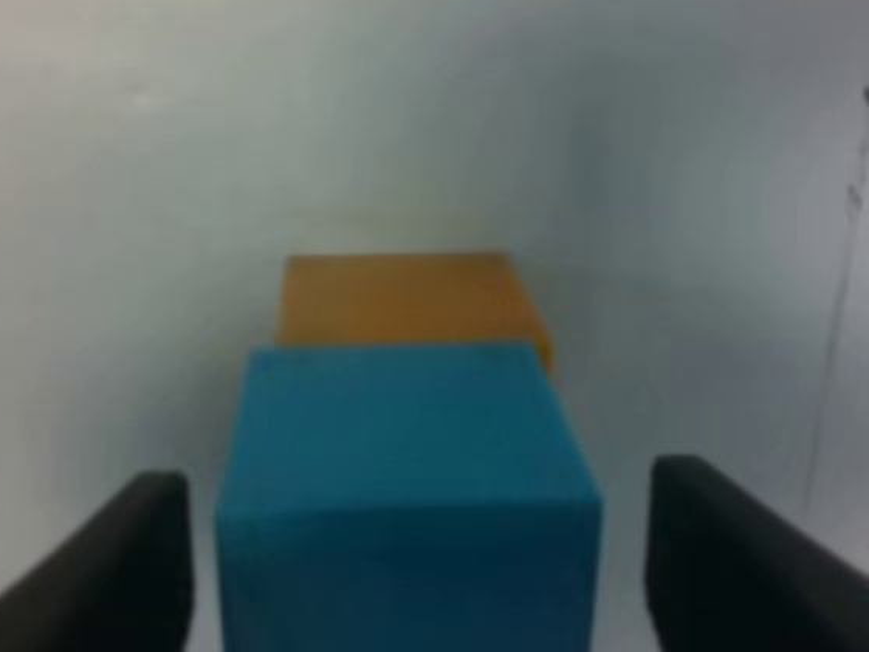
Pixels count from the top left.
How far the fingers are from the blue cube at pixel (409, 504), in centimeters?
1.7 cm.
